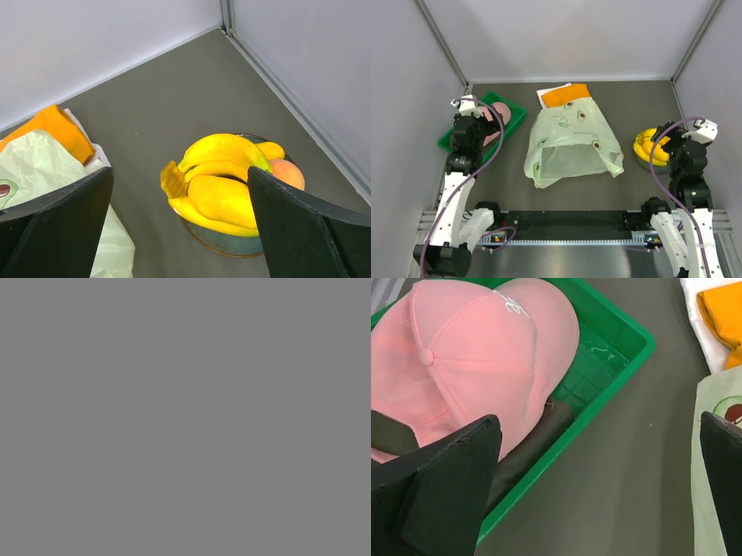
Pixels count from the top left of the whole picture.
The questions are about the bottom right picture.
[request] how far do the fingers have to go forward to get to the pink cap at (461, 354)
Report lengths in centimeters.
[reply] The pink cap at (461, 354) is 12.2cm ahead.
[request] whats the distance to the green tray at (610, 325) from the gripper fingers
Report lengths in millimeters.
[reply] Roughly 301mm.
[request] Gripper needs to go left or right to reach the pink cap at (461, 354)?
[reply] Left, judging by the image.
